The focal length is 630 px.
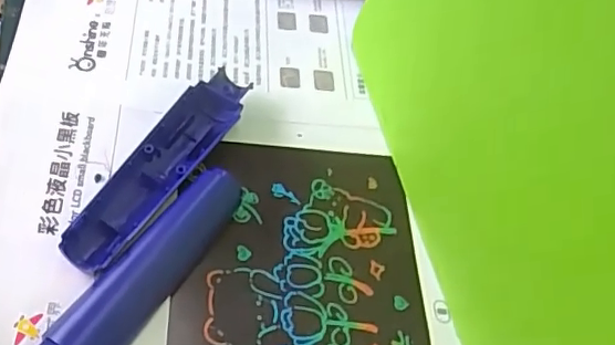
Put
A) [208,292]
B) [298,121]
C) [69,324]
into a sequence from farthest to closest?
[298,121] > [208,292] > [69,324]

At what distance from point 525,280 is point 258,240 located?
34.2 centimetres

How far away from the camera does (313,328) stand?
35.8cm

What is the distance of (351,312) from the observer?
14.49 inches

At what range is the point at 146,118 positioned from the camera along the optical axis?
404mm

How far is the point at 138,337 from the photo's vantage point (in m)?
0.330

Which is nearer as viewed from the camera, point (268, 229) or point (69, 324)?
point (69, 324)

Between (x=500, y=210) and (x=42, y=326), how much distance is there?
0.432 metres

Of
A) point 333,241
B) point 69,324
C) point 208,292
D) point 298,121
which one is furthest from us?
point 298,121

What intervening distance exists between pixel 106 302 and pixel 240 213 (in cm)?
10.4

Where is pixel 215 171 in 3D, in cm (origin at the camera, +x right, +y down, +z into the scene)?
(-5.6, 0.0, 37.2)

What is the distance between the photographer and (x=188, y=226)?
0.357m

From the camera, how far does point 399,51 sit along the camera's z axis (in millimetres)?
513

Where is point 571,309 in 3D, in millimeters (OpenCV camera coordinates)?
(227, 123, 637)

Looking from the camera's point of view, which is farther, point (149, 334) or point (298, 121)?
point (298, 121)

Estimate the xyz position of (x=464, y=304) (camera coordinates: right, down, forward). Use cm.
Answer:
(14.3, 12.8, 65.9)

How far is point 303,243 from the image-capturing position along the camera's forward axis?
1.274 ft

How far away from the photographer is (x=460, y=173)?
60.4 centimetres

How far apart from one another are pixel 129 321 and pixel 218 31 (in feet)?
0.765

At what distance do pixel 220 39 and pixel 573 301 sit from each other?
402 millimetres

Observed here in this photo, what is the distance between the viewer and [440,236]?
2.099 feet

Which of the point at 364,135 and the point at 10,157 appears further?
the point at 364,135

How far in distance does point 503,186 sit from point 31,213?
0.416m
